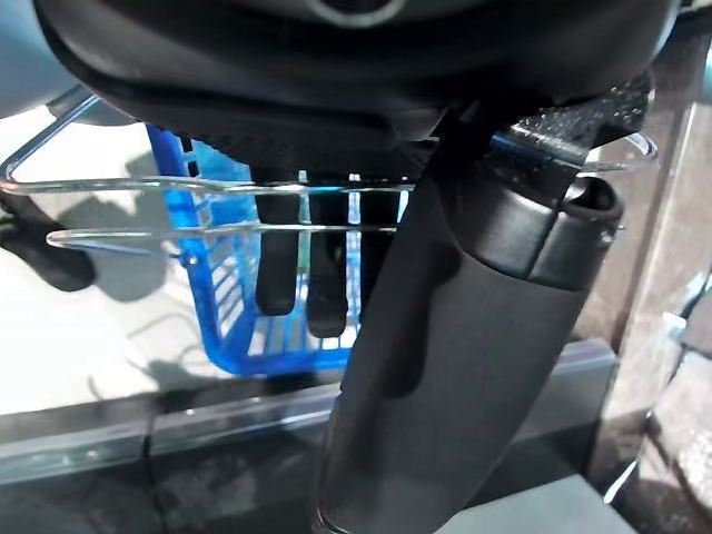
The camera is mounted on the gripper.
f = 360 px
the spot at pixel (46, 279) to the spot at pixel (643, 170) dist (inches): 41.1
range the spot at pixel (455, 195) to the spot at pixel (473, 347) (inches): 1.1
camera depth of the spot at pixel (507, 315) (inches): 2.5
